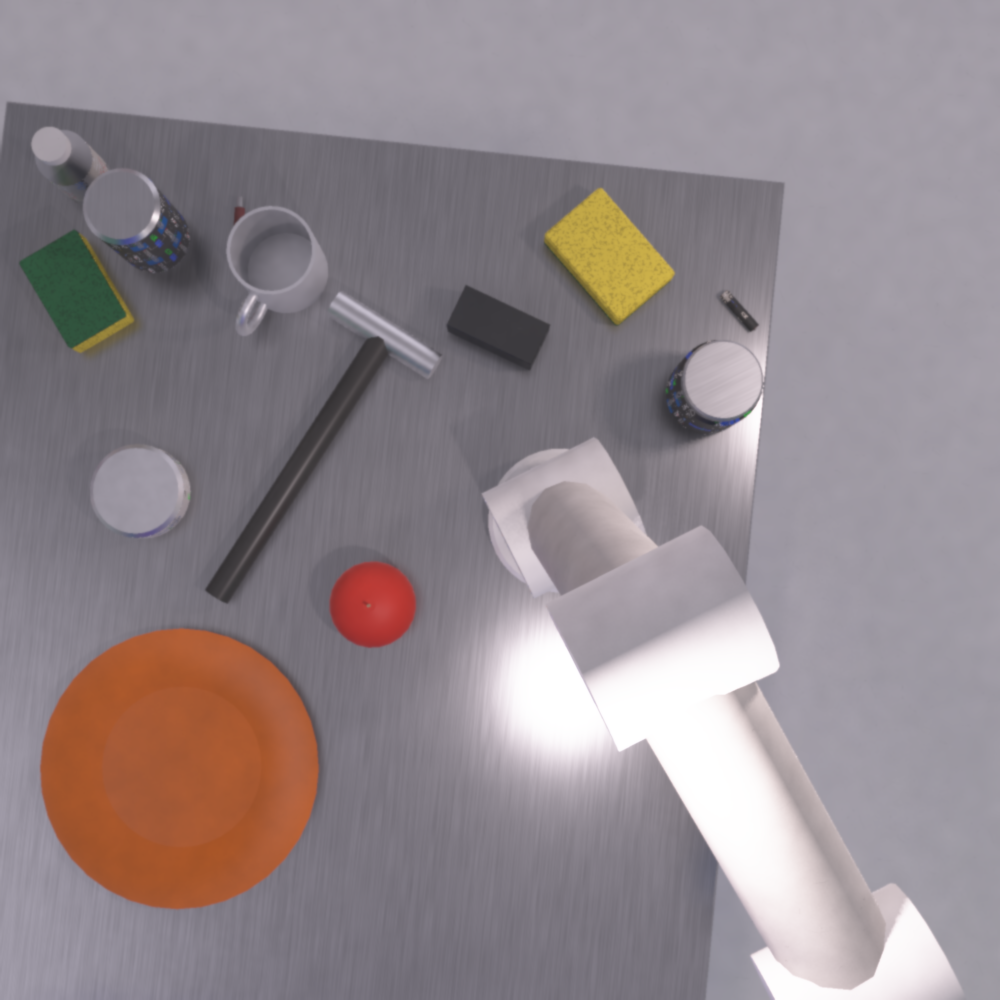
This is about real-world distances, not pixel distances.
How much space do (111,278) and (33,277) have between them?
0.070 meters

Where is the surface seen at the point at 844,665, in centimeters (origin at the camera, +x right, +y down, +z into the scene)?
(50.9, 24.5, 208.3)

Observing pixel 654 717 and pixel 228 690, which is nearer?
pixel 654 717

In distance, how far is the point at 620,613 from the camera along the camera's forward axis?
0.819 m

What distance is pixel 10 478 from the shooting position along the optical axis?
4.281 ft

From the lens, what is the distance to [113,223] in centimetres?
119.3

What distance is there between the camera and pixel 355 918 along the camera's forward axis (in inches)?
50.64

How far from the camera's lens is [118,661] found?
128.4 cm

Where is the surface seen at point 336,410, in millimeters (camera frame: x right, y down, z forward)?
(-149, -81, 1283)

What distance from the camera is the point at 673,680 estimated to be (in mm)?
814

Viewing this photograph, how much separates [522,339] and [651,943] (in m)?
0.562

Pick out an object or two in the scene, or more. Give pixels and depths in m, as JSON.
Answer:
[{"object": "plate", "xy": [179, 768], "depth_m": 1.288}, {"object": "battery", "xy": [739, 311], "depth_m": 1.303}]

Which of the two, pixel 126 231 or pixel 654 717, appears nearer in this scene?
pixel 654 717

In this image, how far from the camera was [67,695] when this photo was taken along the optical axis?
1.281 meters

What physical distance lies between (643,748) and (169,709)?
436 mm

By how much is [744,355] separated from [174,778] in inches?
25.11

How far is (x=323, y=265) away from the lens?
4.199ft
